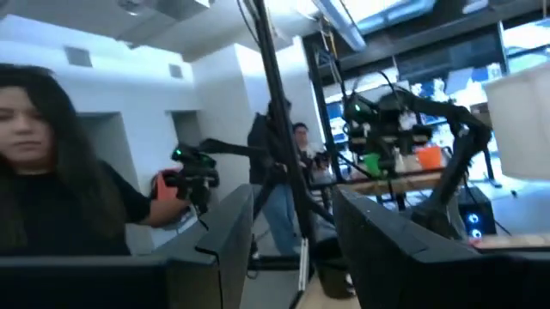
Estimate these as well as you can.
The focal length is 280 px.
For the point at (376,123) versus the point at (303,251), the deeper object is the point at (303,251).
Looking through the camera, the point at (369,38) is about 362 centimeters away.
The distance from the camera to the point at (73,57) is 267 centimeters.
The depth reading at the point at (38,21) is 244 centimeters.
